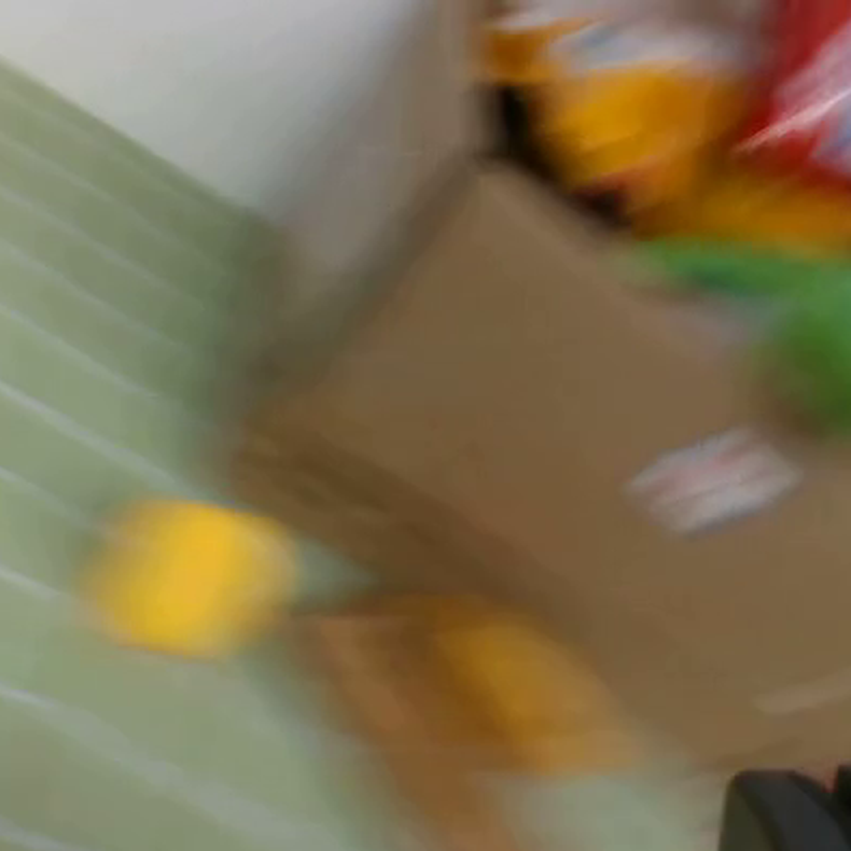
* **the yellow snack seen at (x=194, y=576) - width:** 4.6 cm.
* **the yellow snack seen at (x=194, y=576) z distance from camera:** 37.8 cm.
